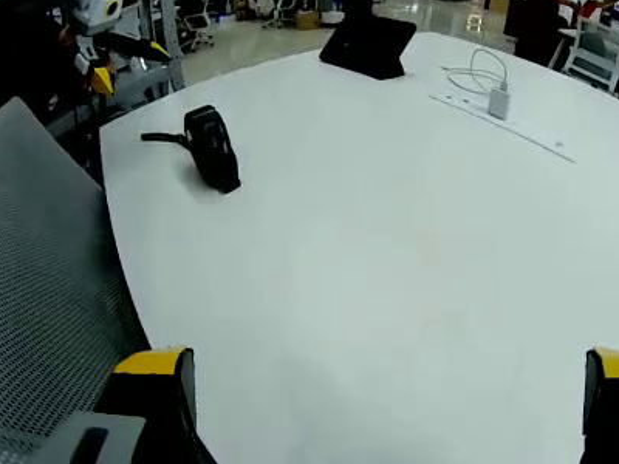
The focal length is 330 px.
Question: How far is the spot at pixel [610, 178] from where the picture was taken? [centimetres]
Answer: 35.3 cm

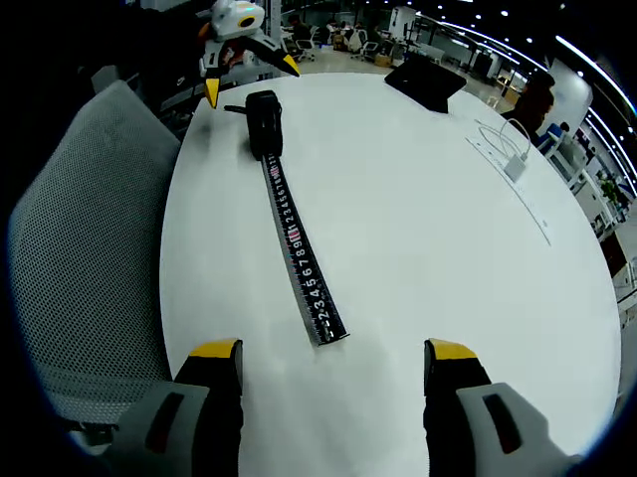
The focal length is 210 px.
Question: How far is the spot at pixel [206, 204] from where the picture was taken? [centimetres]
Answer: 22.9 cm

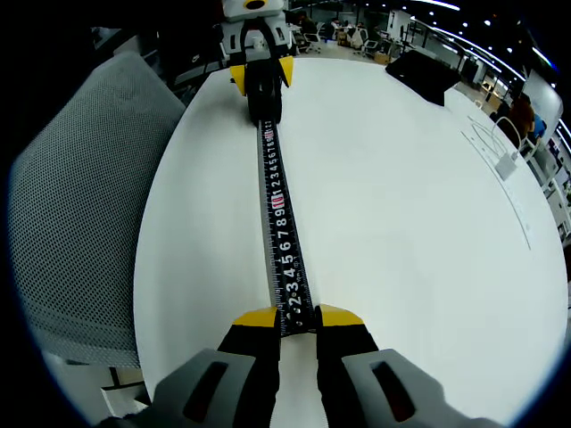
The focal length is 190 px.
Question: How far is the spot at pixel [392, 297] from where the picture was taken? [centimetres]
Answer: 12.8 cm

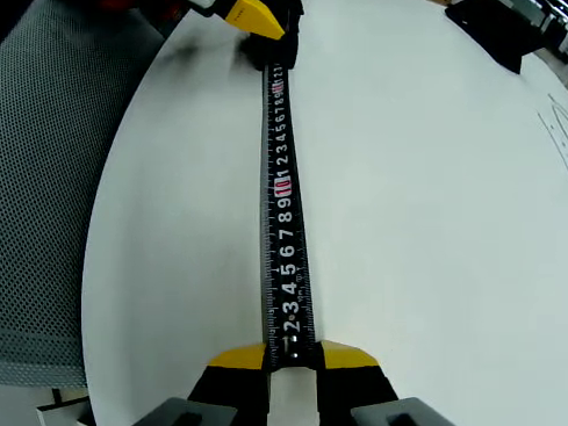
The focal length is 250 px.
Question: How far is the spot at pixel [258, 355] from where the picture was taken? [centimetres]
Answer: 8.8 cm

